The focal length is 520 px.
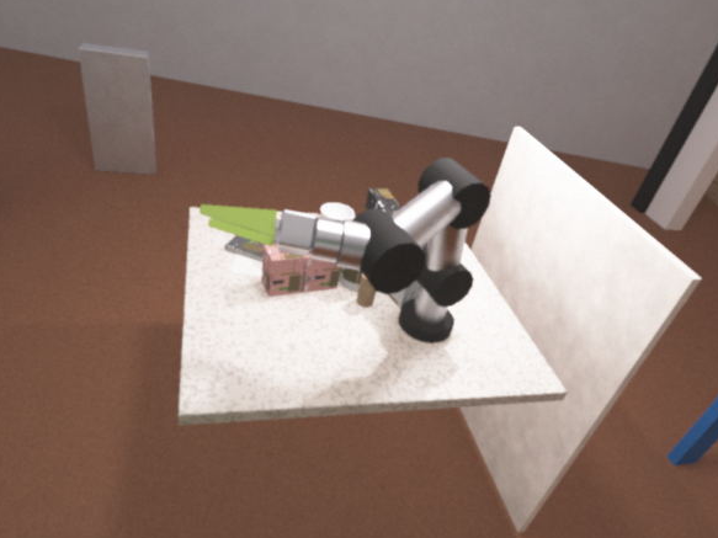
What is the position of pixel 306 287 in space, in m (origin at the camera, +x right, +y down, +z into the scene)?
(-0.123, 0.044, 1.226)

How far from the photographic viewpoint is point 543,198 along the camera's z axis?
1.41 metres

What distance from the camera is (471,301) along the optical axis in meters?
1.33

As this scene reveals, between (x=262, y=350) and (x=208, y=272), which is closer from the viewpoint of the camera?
(x=262, y=350)

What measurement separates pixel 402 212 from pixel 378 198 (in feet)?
1.62

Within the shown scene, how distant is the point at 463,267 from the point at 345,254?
366 mm

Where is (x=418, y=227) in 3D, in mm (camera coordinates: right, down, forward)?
(99, -69, 859)

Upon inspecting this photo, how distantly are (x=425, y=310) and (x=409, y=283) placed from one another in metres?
0.32

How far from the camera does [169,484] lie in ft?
4.62

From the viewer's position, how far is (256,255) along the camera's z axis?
130.3 cm

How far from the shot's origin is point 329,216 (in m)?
1.55

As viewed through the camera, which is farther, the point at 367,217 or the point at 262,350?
the point at 262,350

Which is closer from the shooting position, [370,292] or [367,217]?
[367,217]

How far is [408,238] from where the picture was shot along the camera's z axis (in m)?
0.80

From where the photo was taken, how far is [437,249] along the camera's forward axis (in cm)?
104.9

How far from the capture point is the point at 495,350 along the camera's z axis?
1181 mm

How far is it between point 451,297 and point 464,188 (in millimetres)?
263

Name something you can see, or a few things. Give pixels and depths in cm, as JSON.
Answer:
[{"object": "cylinder", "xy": [365, 293], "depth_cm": 120.8}, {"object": "box", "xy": [296, 273], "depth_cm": 119.0}]
